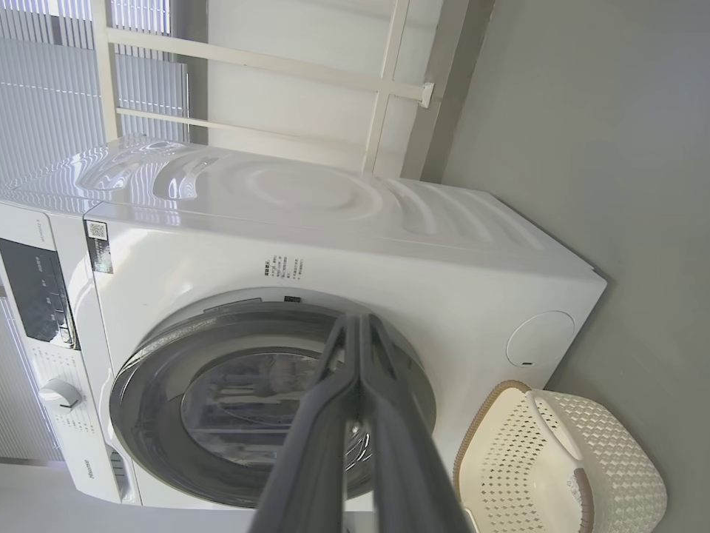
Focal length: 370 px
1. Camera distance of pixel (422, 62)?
I'd estimate 1.087 m.
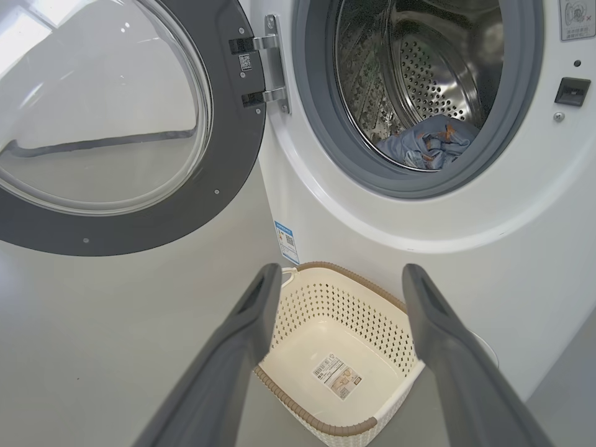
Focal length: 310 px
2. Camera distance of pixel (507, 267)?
I'd estimate 0.321 m.
